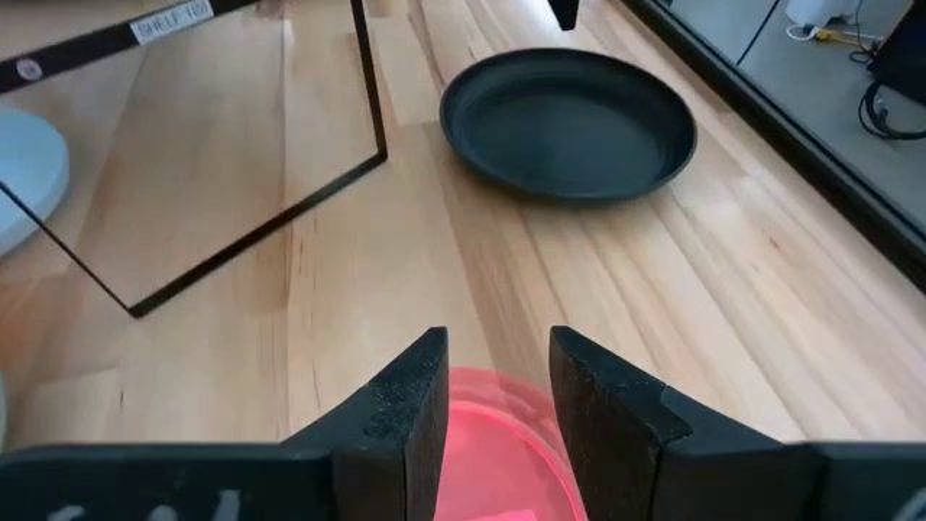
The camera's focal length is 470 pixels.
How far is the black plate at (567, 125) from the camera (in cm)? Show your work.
Real span ≈ 19.4 cm
Edge pixels: (441, 103), (694, 145)
Span in pixels = √((694 - 441)² + (145 - 103)²) = 256 px
Distance from the camera = focal length · real span / span in pixels = 470 · 19.4 / 256 = 35.6 cm
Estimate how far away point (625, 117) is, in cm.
38.9
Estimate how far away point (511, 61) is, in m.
0.42
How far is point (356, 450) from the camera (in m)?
0.04
